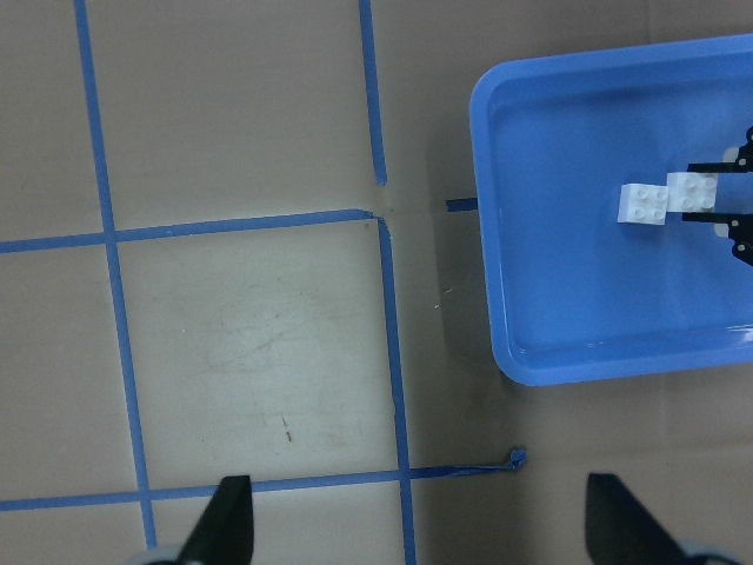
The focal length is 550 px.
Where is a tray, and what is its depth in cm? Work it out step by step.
Position in the image: (612, 365)
Edge pixels: (608, 51), (640, 374)
Apparent size = √((640 - 608)² + (374 - 51)²) = 325 px
Physical size ≈ 26.1 cm
Distance = focal length · physical size / apparent size = 550 · 26.1 / 325 = 44.2 cm
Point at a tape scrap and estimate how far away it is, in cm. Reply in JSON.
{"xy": [514, 457], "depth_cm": 49.6}
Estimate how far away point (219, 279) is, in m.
0.484
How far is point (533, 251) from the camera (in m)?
0.479
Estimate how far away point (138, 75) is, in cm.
46.7
